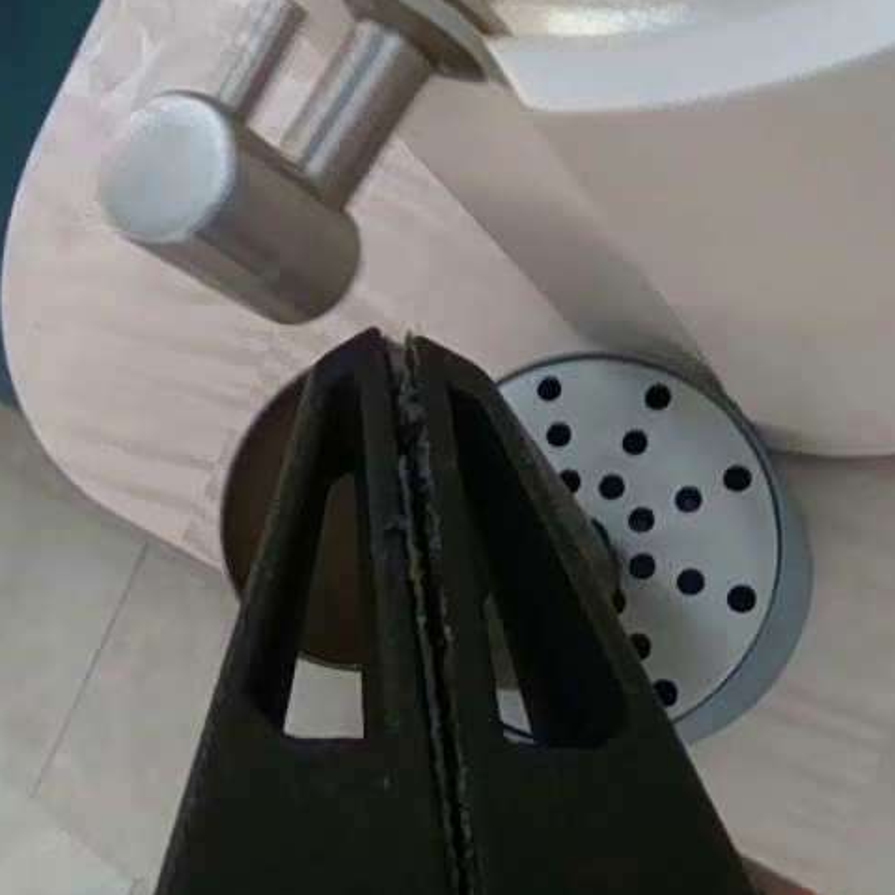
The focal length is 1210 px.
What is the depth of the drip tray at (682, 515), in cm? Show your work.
Physical size ≈ 5.0 cm
Edges: (613, 551), (772, 470)
Apparent size = √((772 − 613)² + (551 − 470)²) = 178 px
Distance from the camera = focal length × physical size ÷ apparent size = 1210 × 5.0 ÷ 178 = 34.0 cm
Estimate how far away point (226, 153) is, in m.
0.185
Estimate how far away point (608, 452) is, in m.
0.363
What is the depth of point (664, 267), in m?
0.245
